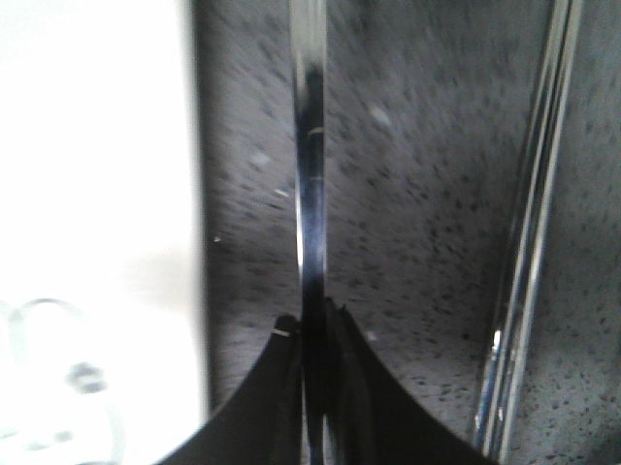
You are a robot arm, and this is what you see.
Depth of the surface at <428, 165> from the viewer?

Approximately 5.7 inches.

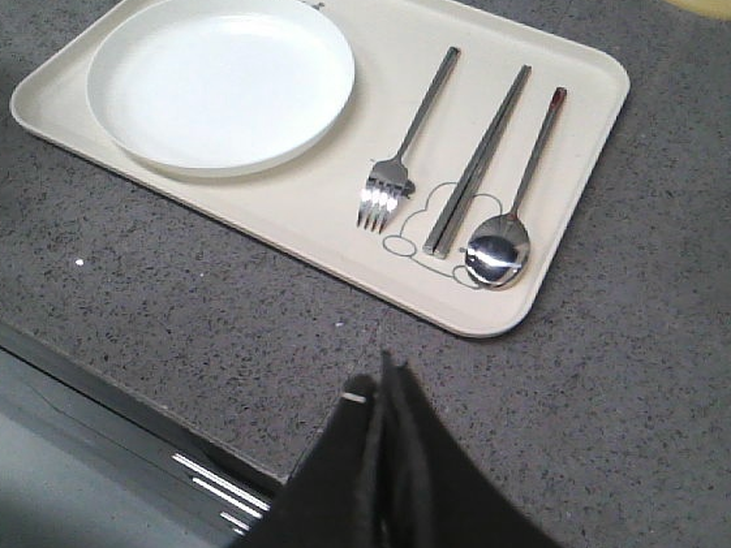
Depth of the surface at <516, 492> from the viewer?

Approximately 12.6 inches.

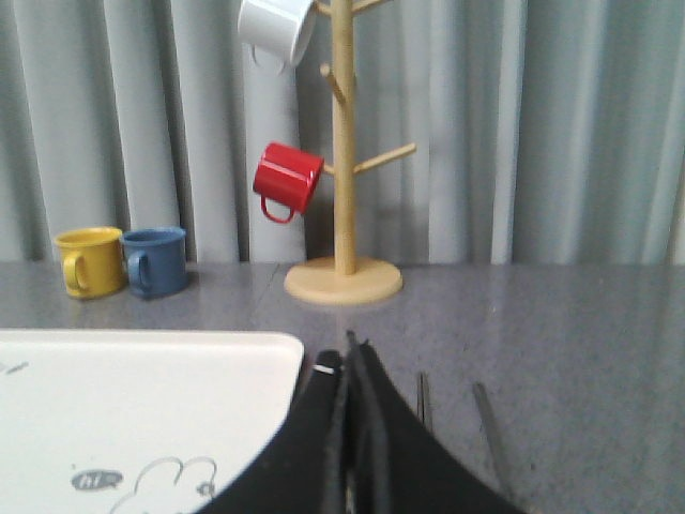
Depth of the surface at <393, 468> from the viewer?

Approximately 2.8 inches.

